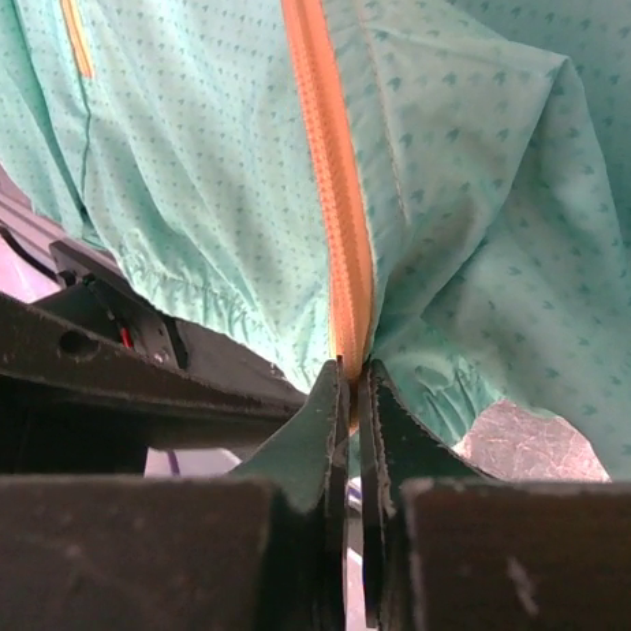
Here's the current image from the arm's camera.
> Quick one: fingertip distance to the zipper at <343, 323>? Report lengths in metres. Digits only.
0.018
